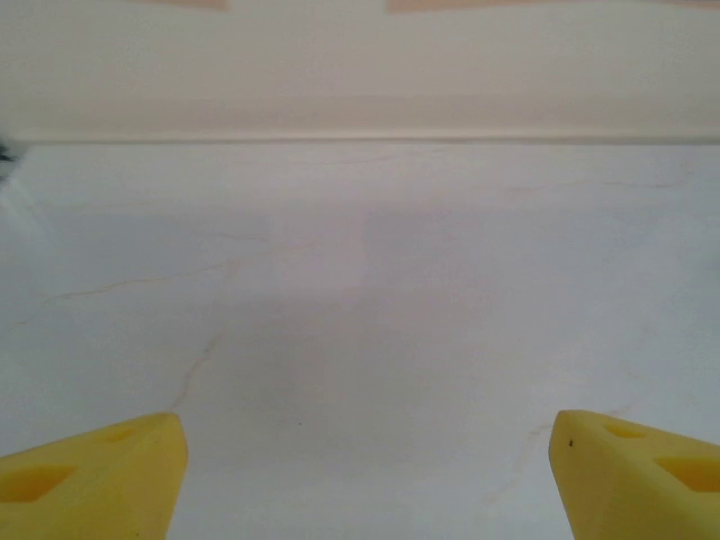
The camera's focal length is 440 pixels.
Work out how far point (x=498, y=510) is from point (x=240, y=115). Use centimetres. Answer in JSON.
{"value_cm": 40.3}
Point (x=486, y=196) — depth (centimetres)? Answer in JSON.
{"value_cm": 40.2}
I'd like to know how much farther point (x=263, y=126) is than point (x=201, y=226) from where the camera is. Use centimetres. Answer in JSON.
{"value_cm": 9.0}
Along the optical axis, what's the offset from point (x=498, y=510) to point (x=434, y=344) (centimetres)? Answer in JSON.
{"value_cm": 6.4}
